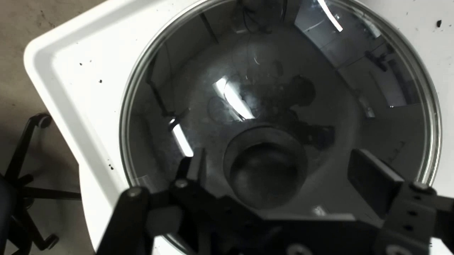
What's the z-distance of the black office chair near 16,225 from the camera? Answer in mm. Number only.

1060

